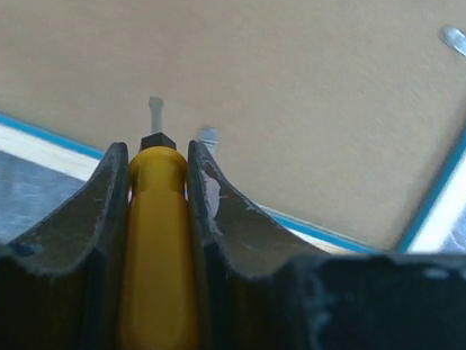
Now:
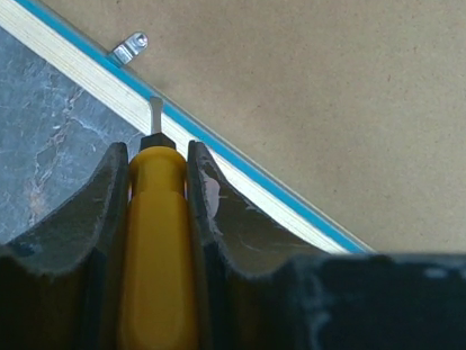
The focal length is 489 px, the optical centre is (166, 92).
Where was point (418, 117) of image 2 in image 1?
[101, 31]
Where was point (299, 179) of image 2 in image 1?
[47, 115]
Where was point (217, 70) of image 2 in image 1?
out of view
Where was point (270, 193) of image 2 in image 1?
[25, 132]
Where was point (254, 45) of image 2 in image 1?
out of view
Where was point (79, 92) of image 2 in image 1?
out of view
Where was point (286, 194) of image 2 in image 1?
[41, 131]
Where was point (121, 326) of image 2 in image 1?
on the gripper
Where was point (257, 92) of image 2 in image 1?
out of view
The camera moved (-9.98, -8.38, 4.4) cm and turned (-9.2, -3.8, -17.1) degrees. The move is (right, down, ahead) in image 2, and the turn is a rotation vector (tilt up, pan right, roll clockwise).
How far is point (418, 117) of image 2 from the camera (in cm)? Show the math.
Match in image 1: (101, 31)
Lens distortion: small
Corrected for the turn = (101, 31) rotated by (9.2, 3.8, 17.1) degrees = (165, -62)
Shift in x = 165 − 418 = -253 px
Pixels from centre = 165 − 166 = -1 px
Depth = (focal length × move right − pixels from centre × move ahead) / shift = (489 × (-9.98) − (-1) × 4.4) / (-253) = (-4880.22 − (-4.4)) / (-253) = -4875.82 / (-253) = 19.3 cm
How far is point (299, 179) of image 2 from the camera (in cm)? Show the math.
Match in image 1: (47, 115)
Lens distortion: small
Corrected for the turn = (47, 115) rotated by (9.2, 3.8, 17.1) degrees = (90, 6)
Shift in x = 90 − 299 = -209 px
Pixels from centre = 90 − 166 = -76 px
Depth = (focal length × move right − pixels from centre × move ahead) / shift = (489 × (-9.98) − (-76) × 4.4) / (-209) = (-4880.22 − (-334.4)) / (-209) = -4545.82 / (-209) = 21.8 cm
